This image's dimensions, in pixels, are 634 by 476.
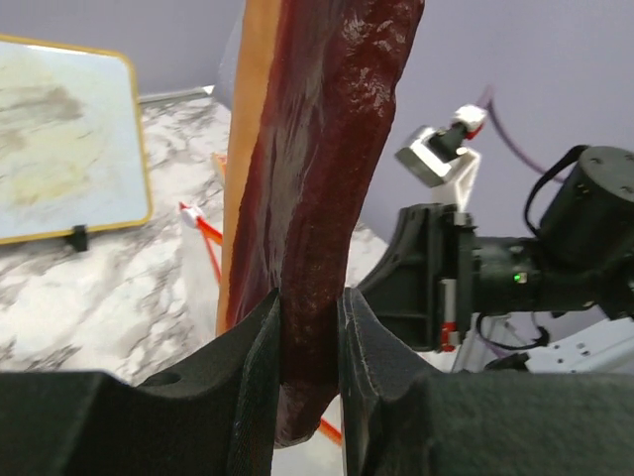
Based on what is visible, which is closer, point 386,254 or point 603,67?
point 386,254

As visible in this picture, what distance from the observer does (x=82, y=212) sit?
50.9 centimetres

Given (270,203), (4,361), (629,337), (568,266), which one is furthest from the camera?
(629,337)

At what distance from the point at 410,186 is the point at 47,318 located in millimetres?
628

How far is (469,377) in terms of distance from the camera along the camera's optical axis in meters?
0.032

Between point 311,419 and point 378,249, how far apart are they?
707mm

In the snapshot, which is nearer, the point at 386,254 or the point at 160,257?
the point at 386,254

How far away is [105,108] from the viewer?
20.54 inches

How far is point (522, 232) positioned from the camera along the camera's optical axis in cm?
76.4

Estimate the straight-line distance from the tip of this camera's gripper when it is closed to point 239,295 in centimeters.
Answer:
4.6

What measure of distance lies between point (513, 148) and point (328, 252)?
2.304ft

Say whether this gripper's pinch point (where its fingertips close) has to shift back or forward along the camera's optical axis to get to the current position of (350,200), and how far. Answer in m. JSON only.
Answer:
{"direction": "back", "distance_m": 0.035}

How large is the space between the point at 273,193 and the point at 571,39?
684 millimetres

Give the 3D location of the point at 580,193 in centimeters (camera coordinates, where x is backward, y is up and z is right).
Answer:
(-25.4, 2.7, 16.0)

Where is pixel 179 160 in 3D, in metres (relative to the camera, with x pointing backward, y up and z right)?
(-0.729, 0.130, -0.229)

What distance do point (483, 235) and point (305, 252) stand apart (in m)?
0.752

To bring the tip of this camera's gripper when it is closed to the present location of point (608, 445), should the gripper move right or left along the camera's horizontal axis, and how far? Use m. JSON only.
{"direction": "right", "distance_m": 0.022}

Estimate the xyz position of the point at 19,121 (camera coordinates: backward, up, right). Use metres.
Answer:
(-0.462, 0.123, -0.314)

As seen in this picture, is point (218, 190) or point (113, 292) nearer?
point (113, 292)

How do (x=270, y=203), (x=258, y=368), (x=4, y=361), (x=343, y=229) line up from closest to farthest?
(x=258, y=368) < (x=343, y=229) < (x=270, y=203) < (x=4, y=361)

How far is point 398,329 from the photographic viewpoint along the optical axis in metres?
0.296

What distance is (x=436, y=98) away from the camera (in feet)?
2.468

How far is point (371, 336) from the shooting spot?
9.8 cm

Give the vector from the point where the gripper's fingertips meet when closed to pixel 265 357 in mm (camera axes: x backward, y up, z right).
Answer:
(50, -7, -10)

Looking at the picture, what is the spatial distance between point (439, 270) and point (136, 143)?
0.431 metres

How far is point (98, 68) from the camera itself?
1.681ft

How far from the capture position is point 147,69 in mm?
779
